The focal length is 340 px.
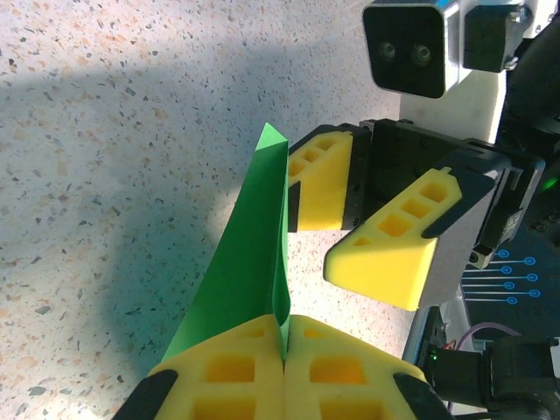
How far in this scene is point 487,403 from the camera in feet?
1.23

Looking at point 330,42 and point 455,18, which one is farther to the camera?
point 330,42

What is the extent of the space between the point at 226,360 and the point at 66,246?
0.300ft

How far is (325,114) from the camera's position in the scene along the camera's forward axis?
311 mm

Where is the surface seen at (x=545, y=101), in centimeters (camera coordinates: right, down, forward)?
(14.2, -5.8, 18.0)

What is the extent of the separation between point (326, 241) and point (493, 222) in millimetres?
144

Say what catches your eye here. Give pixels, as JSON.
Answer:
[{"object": "paper", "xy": [245, 262]}]

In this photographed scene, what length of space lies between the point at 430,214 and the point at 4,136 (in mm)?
154

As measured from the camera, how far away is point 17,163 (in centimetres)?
11.8

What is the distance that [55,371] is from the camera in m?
0.12

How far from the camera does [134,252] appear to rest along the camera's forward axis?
0.15 metres

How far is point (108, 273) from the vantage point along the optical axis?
0.14m

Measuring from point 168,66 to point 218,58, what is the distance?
0.04 m

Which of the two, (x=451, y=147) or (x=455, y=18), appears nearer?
(x=455, y=18)

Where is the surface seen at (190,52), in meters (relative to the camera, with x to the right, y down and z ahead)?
(-0.050, -0.087, 0.189)

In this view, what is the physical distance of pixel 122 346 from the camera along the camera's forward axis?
14.0cm

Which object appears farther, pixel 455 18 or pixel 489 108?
pixel 489 108

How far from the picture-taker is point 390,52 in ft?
0.51
